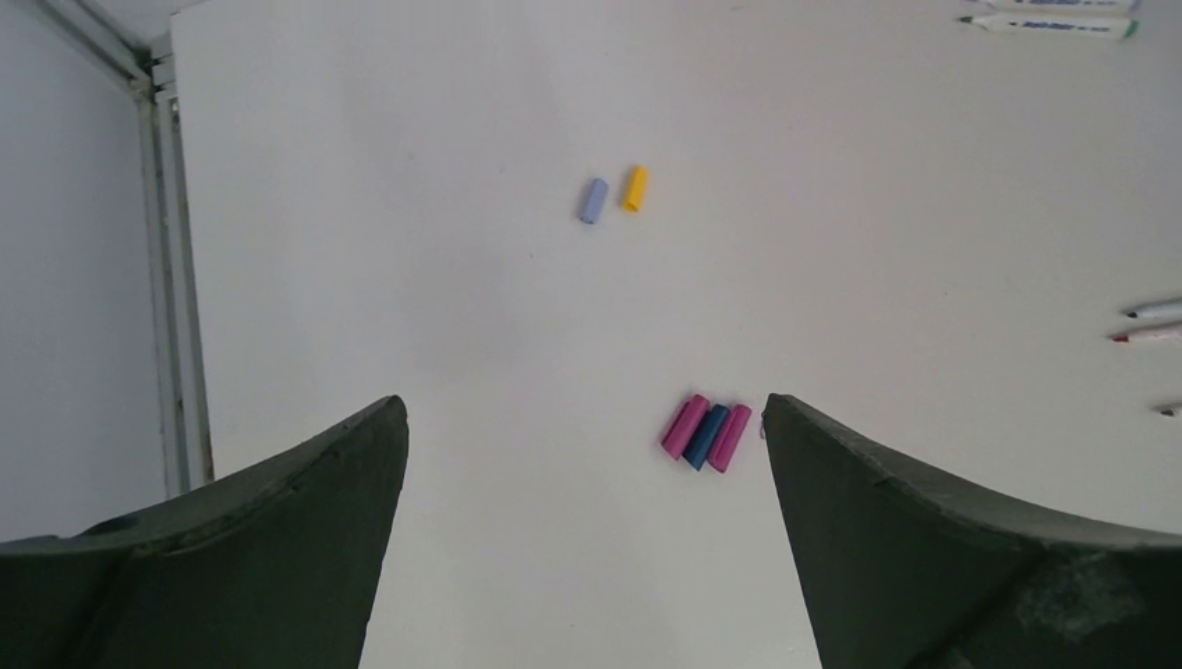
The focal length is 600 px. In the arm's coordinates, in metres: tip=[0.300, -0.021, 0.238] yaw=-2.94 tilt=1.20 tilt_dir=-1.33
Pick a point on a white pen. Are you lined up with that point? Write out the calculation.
White pen: at (1131, 337)
Where the gripper would land if lowered vertically: (627, 483)
Gap right in the picture ≈ 0.306 m
Gap up in the picture ≈ 0.081 m
Picture right, in the arm's axes = (cos(yaw), sin(yaw)) = (cos(-2.94), sin(-2.94)) = (-0.980, -0.200)
Picture up, in the arm's axes = (-sin(yaw), cos(yaw)) = (0.200, -0.980)
Move = gap right × picture right + gap up × picture up = 0.306 × (-0.980, -0.200) + 0.081 × (0.200, -0.980) = (-0.284, -0.141) m
Goal = tip + move = (0.300, -0.021) + (-0.284, -0.141) = (0.016, -0.162) m
Distance to move = √((-0.284)² + (-0.141)²) = 0.317 m
Lined up (within 0.02 m)? 0.317 ≥ 0.02, so no
